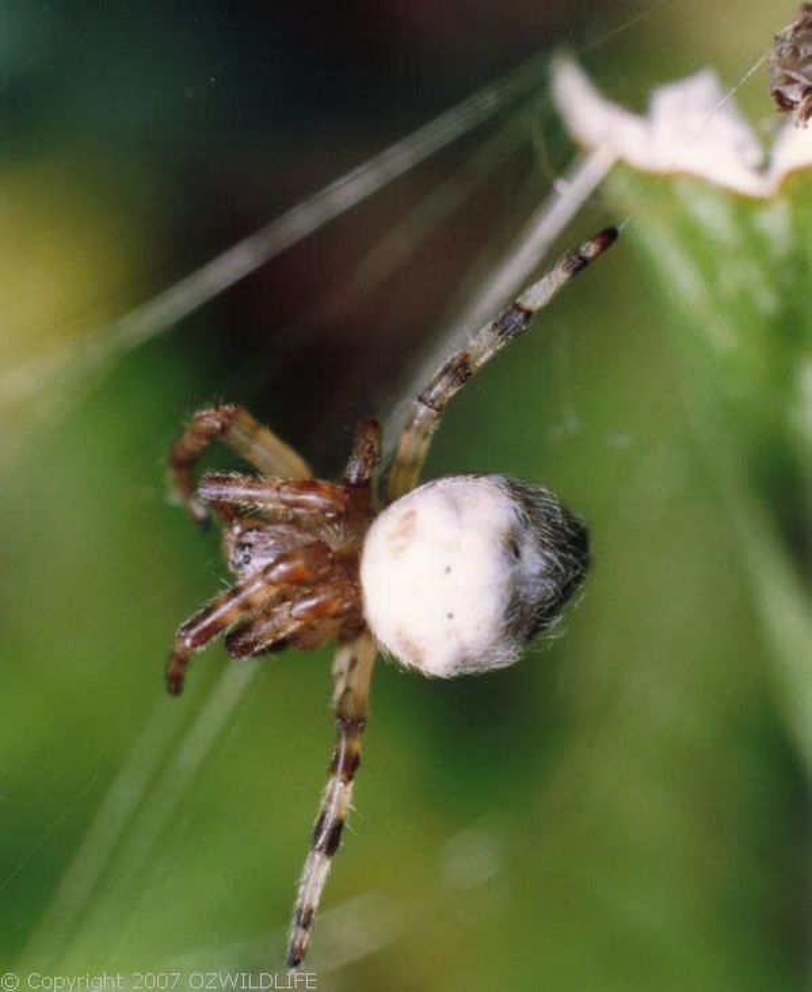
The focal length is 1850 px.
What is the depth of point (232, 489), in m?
0.035
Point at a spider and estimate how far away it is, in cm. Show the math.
Pixel: (378, 559)
Edges: (292, 965), (612, 228)
Apparent size = √((612 − 292)² + (965 − 228)²) = 803 px
Actual size ≈ 1.5 cm
Depth = focal length × actual size / apparent size = 1850 × 1.5 / 803 = 3.5 cm
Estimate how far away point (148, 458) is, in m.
0.036
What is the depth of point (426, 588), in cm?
3.2
